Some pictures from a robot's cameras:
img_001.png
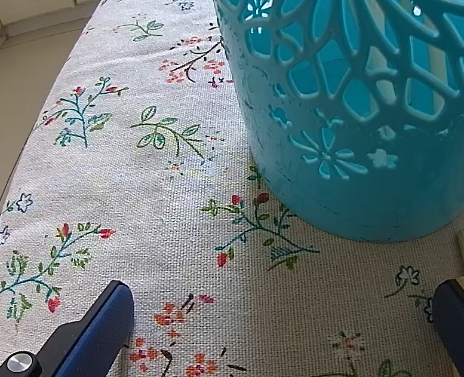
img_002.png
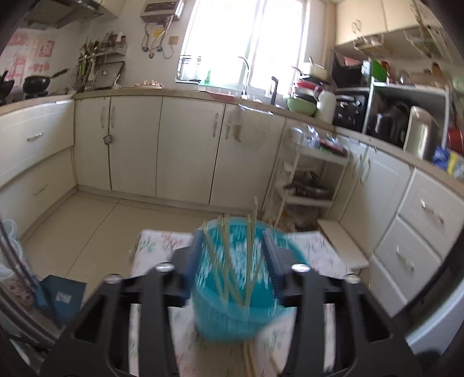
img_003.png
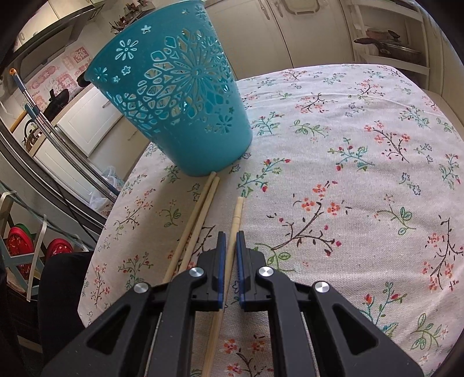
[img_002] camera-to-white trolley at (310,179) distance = 101.0 centimeters
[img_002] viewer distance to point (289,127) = 100.2 centimeters
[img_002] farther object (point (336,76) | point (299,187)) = point (336,76)
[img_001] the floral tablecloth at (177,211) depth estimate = 13.8 centimeters
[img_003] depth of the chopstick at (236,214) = 14.4 centimeters
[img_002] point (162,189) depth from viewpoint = 112.3 centimeters
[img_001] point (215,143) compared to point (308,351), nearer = point (308,351)
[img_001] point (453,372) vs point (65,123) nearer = point (453,372)
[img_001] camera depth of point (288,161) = 10.6 centimeters
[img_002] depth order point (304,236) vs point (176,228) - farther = point (176,228)
